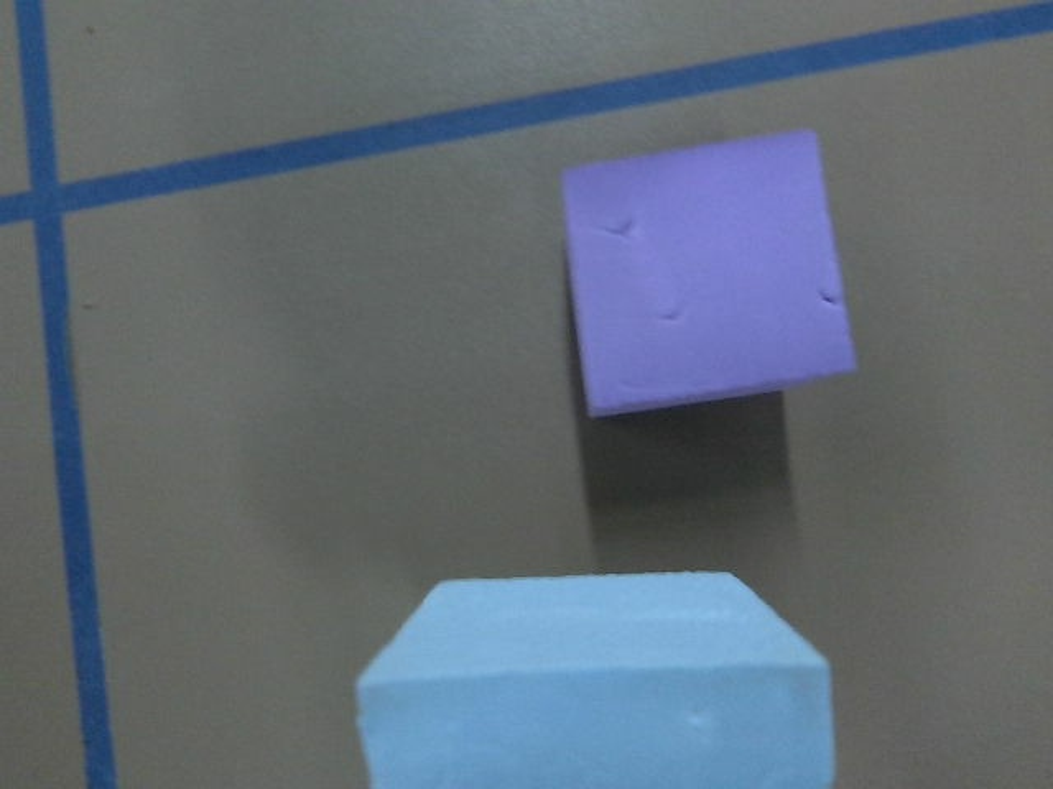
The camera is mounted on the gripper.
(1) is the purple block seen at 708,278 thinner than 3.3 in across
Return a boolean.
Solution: True
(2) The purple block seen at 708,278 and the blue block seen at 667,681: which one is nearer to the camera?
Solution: I'd say the blue block.
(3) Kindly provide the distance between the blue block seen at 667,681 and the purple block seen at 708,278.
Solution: roughly 4.1 in
